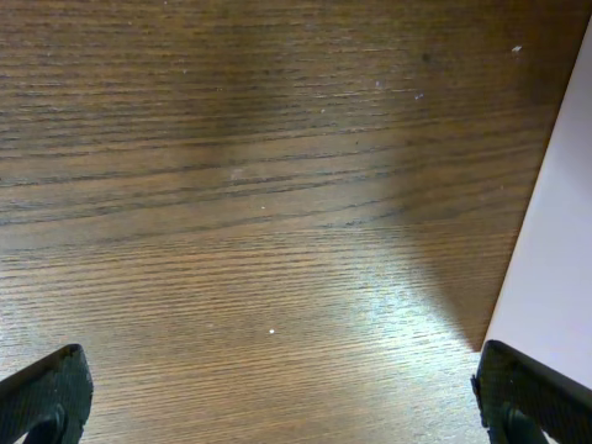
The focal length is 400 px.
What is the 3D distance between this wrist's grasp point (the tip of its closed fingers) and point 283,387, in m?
0.088

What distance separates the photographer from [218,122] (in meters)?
0.121

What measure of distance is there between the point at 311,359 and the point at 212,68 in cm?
12.1

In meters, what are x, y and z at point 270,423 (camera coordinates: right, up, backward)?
(-0.012, -0.092, -0.182)

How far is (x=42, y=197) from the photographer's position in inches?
4.67

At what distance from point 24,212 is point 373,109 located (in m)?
0.114

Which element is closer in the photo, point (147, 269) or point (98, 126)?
point (98, 126)

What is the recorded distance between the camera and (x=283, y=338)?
16.2 cm

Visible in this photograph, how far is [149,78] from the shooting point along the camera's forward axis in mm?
112

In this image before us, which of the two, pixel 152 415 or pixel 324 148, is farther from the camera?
pixel 152 415

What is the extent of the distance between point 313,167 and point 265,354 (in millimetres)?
81

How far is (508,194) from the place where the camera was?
6.21 inches

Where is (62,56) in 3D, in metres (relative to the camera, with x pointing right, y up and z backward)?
(-0.063, 0.044, -0.105)

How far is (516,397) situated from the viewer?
0.265ft

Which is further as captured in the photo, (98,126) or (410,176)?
(410,176)

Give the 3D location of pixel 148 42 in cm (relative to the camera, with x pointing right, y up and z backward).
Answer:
(-4.0, 4.9, -10.8)

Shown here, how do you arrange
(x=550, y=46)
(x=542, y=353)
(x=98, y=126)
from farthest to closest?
(x=542, y=353), (x=550, y=46), (x=98, y=126)

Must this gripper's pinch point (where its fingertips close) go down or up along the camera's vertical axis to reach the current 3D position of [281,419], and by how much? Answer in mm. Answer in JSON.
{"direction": "down", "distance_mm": 57}

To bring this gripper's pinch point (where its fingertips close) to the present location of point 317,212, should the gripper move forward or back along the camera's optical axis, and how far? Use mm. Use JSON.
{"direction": "forward", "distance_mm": 47}

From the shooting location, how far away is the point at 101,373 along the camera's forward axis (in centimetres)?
14.9

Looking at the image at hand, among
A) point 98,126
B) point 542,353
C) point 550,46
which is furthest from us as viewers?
point 542,353

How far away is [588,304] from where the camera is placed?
0.451 ft

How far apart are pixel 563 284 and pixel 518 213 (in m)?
0.031

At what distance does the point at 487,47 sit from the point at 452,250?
0.249 feet

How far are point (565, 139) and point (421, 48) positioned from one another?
0.219 ft

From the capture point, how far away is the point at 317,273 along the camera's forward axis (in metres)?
0.153

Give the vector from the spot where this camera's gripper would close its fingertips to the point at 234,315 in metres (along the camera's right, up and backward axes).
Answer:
(-0.020, -0.002, -0.057)
